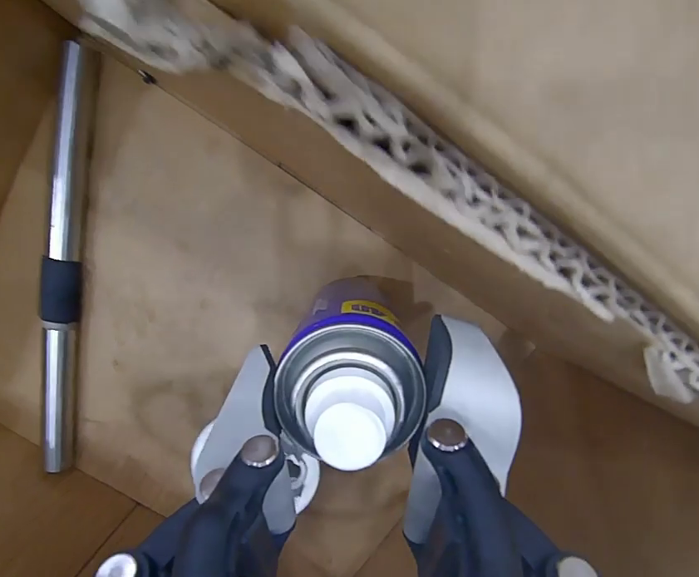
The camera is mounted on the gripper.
Depth of point <13, 311> from the viewer?
Options: 230 millimetres | 444 millimetres
Answer: 230 millimetres
Please tell me the depth of point <2, 145> as seen from the camera.
Options: 97 millimetres | 46 millimetres | 204 millimetres
Answer: 204 millimetres
Which one is closer to the lens, point <279, 333> or point <216, 528>, in this image?
Options: point <279, 333> | point <216, 528>
Answer: point <216, 528>
